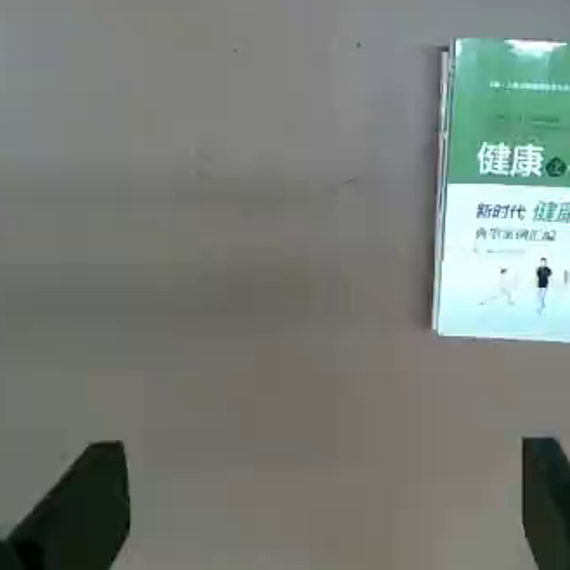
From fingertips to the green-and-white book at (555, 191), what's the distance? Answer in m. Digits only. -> 0.417
